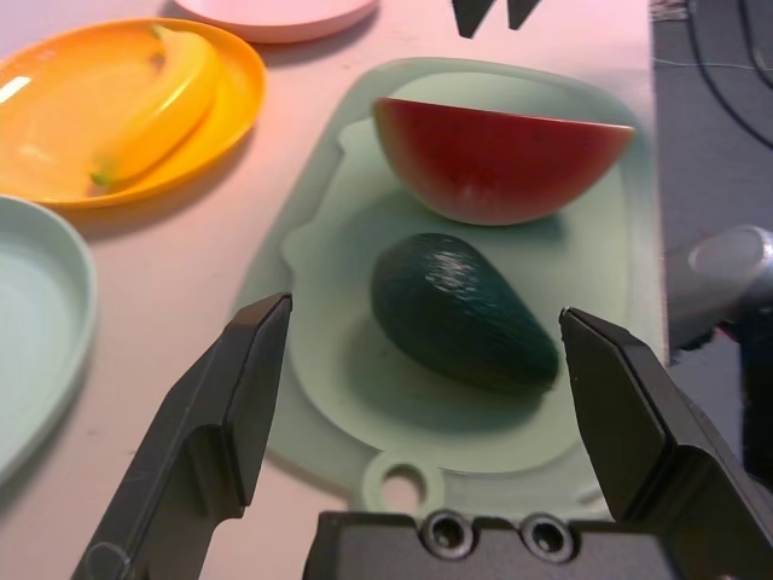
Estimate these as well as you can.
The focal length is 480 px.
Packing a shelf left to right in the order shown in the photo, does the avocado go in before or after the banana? After
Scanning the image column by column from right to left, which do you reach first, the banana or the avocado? The avocado
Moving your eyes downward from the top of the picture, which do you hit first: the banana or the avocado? The banana
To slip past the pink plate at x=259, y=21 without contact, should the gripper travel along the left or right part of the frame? Right
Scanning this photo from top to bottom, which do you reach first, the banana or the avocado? The banana
